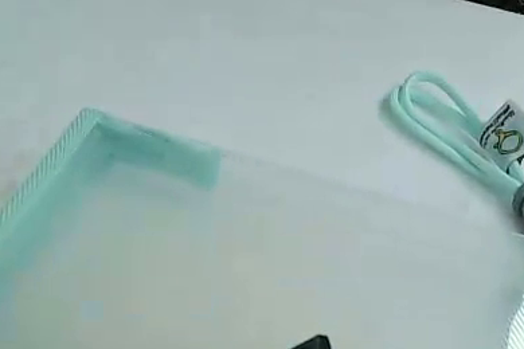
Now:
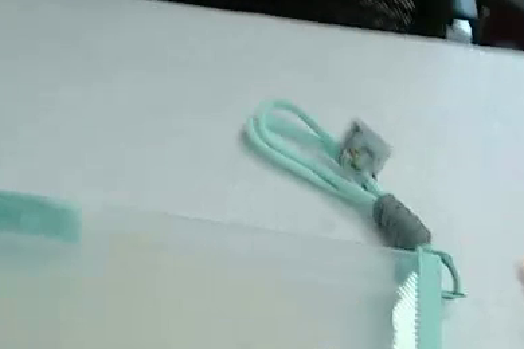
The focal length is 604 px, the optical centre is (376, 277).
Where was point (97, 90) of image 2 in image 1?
[246, 43]
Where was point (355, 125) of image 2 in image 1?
[507, 106]
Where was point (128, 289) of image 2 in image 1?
[260, 242]
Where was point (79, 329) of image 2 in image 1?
[210, 275]
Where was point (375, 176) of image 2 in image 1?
[520, 161]
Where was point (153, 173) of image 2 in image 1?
[293, 131]
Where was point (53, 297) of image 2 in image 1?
[188, 239]
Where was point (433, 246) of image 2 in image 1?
out of view
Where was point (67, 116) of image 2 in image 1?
[216, 64]
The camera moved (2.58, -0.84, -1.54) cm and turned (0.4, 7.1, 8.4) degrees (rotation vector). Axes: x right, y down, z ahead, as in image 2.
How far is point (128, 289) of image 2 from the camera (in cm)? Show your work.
Same point in image 1: (260, 242)
Lens distortion: small
With the camera's turn undone = (260, 242) rotated by (-0.4, -7.1, -8.4) degrees = (177, 269)
Disparity in x = 177 - 128 = 49 px
Pixels from centre = 177 - 376 = -199 px
Depth = (focal length × move right - pixels from centre × move ahead) / disparity = (604 × 2.58 - (-199) × (-1.54)) / 49 = (1558.32 - 306.46) / 49 = 1251.86 / 49 = 25.5 cm
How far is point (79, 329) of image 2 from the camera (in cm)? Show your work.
Same point in image 1: (210, 275)
Lens distortion: small
With the camera's turn undone = (210, 275) rotated by (-0.4, -7.1, -8.4) degrees = (128, 310)
Disparity in x = 128 - 79 = 49 px
Pixels from centre = 128 - 376 = -248 px
Depth = (focal length × move right - pixels from centre × move ahead) / disparity = (604 × 2.58 - (-248) × (-1.54)) / 49 = (1558.32 - 381.92) / 49 = 1176.4 / 49 = 24.0 cm
